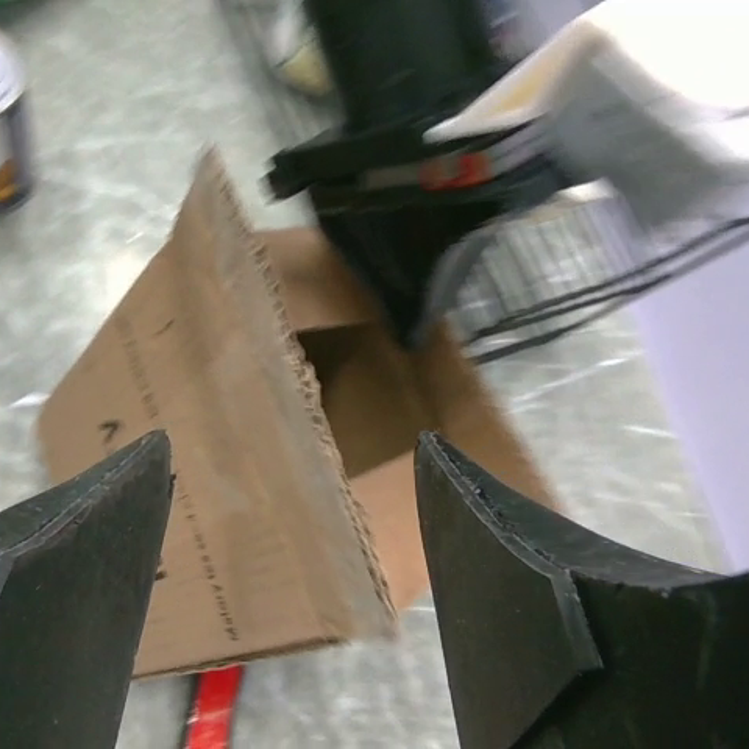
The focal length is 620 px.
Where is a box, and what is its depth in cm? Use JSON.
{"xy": [247, 347], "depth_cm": 20.3}
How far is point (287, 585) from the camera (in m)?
0.210
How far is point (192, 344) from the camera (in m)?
0.232
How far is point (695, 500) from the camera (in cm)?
60.4
